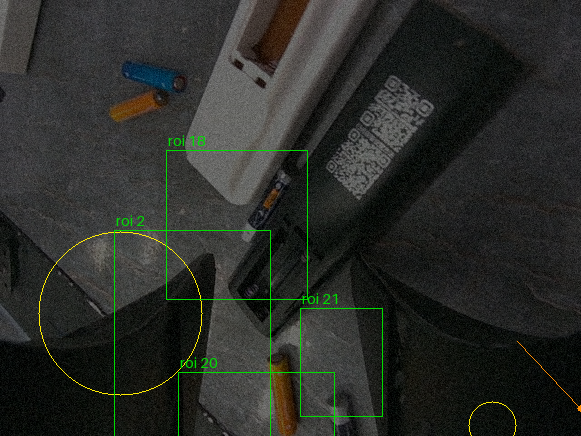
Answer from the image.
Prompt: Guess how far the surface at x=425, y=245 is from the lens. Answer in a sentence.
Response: The surface at x=425, y=245 sits about 13.6 centimetres away.

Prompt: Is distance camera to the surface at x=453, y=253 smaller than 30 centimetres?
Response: Yes.

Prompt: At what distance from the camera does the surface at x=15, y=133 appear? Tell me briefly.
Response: Approximately 30.6 centimetres.

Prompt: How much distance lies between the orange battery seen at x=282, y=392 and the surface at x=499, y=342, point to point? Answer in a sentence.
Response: It's about 13.9 centimetres.

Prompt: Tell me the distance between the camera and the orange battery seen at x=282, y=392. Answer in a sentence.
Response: Its depth is about 18.2 centimetres.

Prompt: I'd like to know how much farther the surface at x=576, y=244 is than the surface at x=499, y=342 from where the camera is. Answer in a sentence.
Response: The surface at x=576, y=244 sits 4.3 centimetres further back.

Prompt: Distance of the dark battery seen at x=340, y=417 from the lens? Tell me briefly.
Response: Approximately 16.5 centimetres.

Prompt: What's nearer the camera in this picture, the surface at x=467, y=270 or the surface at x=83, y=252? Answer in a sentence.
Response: The surface at x=467, y=270 sits closer.

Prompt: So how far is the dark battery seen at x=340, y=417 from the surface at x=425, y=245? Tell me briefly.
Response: About 9.2 centimetres, straight-line.

